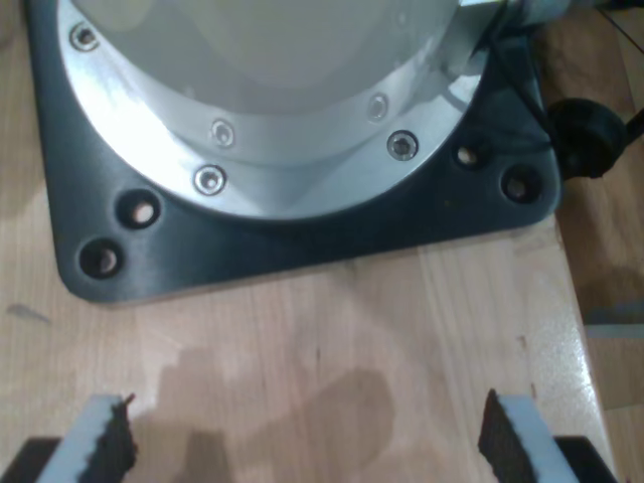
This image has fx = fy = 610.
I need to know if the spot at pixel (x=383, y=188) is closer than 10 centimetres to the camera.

No.

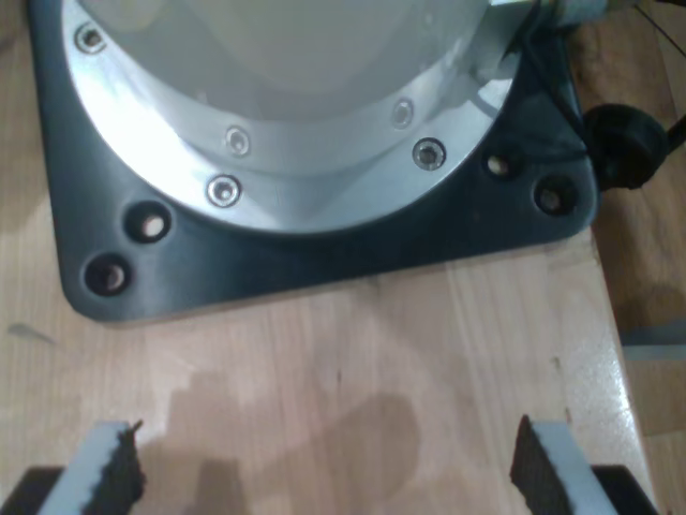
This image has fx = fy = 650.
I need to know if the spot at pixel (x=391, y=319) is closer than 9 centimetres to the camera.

No.

